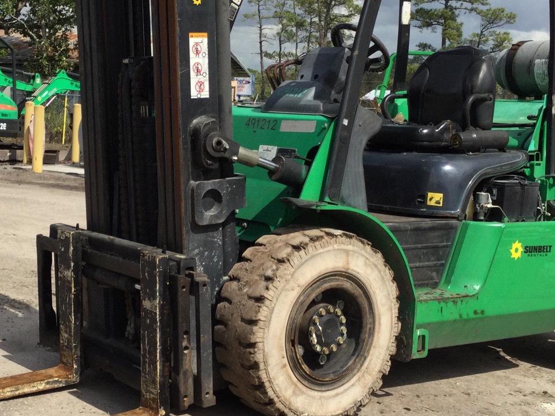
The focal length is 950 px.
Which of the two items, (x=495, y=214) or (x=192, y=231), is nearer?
(x=192, y=231)

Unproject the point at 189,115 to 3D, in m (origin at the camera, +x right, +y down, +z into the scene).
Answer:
(-0.45, -0.48, 4.84)

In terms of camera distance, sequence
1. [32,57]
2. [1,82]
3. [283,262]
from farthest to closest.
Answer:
[32,57] → [1,82] → [283,262]

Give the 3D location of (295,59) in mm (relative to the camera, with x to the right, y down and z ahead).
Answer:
(123, -1033, 6540)

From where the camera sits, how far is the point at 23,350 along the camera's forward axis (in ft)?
21.0

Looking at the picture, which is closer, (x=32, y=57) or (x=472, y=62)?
(x=472, y=62)

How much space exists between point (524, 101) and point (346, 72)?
2.16 m

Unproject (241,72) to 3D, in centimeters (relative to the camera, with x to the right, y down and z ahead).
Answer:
(-133, -494, 3428)

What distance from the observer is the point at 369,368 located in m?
5.26

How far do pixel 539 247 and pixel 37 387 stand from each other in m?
3.28

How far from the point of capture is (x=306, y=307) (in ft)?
16.4

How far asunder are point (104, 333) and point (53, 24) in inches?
1183

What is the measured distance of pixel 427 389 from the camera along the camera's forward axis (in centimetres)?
612

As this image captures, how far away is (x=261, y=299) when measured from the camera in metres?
4.70

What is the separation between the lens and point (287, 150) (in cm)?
532

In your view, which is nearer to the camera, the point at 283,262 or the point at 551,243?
the point at 283,262

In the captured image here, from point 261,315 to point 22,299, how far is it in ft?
13.0

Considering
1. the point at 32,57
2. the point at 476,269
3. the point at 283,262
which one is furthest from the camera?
the point at 32,57

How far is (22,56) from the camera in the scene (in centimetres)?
3513

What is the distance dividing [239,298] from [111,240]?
91cm

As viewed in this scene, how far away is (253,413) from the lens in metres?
5.34

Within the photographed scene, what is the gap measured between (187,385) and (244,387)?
294 mm

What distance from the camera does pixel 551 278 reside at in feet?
20.9
